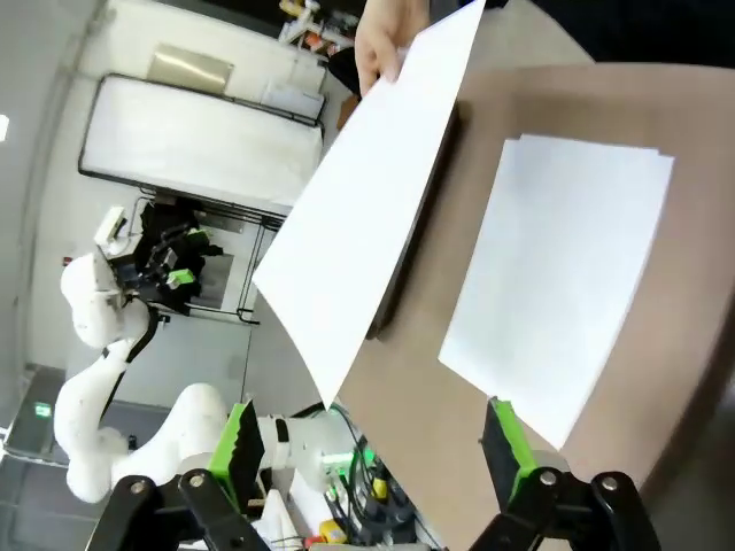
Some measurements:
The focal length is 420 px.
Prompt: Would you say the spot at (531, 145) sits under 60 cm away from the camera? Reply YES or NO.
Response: YES

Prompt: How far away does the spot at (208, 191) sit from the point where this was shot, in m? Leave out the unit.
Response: 3.582

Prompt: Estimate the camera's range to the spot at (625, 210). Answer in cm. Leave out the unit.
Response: 33.3

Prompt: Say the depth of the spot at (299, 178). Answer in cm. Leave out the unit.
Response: 383.5

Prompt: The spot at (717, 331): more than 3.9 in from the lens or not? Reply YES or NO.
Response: YES

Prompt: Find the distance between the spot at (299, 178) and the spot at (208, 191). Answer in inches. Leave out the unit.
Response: 34.4

